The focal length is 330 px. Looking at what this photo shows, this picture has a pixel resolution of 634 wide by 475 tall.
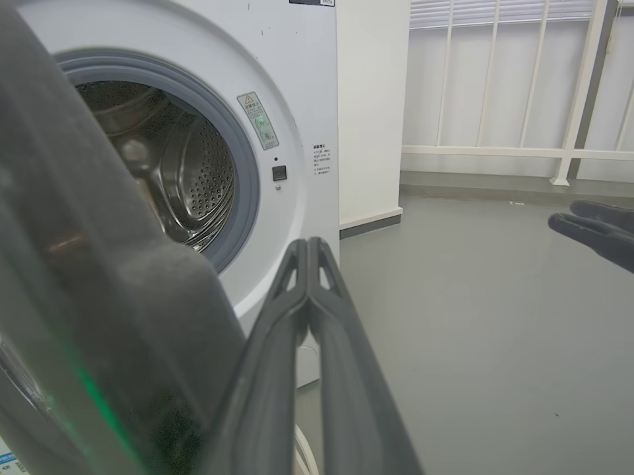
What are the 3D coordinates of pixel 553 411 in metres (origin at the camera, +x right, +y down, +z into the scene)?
(0.467, 0.345, 0.631)

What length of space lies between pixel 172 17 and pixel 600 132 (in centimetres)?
177.8

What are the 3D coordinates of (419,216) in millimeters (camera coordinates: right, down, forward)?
(480, -101, 1517)

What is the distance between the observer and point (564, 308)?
2.928 ft

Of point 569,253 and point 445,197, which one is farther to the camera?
point 445,197

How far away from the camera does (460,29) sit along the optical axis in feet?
4.728

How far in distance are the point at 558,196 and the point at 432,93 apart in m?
0.781

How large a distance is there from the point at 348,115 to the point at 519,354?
882mm

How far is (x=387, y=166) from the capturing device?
1306mm

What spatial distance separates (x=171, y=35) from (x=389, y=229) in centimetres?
116.3

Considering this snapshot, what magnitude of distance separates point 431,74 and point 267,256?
1526 mm

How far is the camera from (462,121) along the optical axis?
163.9 centimetres

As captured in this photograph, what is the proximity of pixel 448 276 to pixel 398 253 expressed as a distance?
0.209 metres

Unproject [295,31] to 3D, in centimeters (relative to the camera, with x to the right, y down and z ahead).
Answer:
(-2.8, -26.9, 41.0)

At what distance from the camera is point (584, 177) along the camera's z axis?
1.509 metres

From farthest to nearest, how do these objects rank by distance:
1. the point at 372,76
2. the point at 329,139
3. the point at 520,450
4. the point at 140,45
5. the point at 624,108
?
the point at 624,108
the point at 372,76
the point at 520,450
the point at 329,139
the point at 140,45

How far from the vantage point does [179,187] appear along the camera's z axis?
2.585ft

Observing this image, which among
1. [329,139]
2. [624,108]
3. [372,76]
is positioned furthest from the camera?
[624,108]

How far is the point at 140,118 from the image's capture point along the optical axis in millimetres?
688

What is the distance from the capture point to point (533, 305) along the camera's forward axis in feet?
3.000

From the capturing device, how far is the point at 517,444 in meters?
0.579

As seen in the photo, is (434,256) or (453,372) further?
(434,256)

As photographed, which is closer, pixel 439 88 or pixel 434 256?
pixel 434 256
